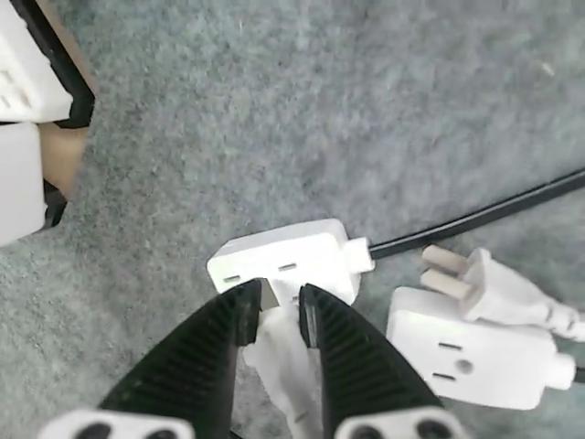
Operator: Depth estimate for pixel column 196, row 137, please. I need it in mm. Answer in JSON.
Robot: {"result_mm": 150}
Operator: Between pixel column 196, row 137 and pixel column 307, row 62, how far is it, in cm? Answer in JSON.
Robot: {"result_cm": 4.9}
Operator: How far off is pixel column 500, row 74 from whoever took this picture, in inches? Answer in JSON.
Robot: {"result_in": 4.6}
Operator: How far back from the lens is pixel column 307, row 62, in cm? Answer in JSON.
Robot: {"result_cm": 13.0}
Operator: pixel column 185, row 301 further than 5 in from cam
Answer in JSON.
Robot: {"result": true}
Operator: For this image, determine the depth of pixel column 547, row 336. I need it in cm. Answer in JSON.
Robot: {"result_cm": 12.8}
